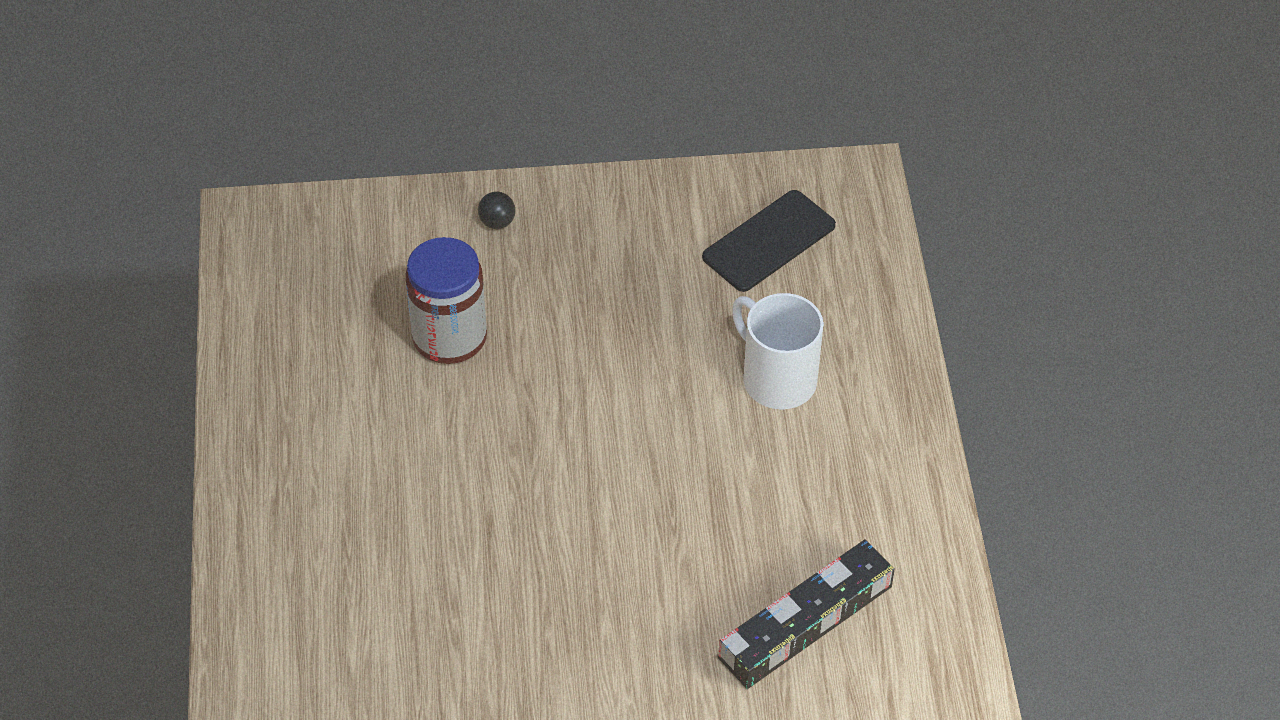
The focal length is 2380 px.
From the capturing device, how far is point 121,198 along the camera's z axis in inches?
143.02

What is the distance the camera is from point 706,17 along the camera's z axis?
12.714ft

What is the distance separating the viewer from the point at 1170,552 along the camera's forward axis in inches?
128.23

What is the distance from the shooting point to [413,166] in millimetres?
3676

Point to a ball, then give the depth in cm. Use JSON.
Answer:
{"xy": [496, 210], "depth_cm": 267.4}

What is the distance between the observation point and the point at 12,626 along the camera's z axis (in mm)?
3176

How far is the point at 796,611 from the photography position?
2.360 m

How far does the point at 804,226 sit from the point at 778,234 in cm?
3.2

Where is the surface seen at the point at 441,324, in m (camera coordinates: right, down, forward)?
(-0.211, -0.038, 2.528)

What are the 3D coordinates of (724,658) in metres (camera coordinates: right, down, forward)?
(0.084, 0.295, 2.355)

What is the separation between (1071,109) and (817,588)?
5.233ft

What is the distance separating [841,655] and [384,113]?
1644 millimetres

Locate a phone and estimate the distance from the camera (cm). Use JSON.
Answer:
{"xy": [768, 240], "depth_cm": 268.8}

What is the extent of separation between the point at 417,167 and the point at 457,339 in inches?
45.88

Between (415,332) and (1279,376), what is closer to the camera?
(415,332)

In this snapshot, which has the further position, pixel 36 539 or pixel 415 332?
pixel 36 539

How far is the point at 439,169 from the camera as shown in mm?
3672

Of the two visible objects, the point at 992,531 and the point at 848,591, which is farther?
the point at 992,531

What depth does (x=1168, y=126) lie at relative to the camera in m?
3.735
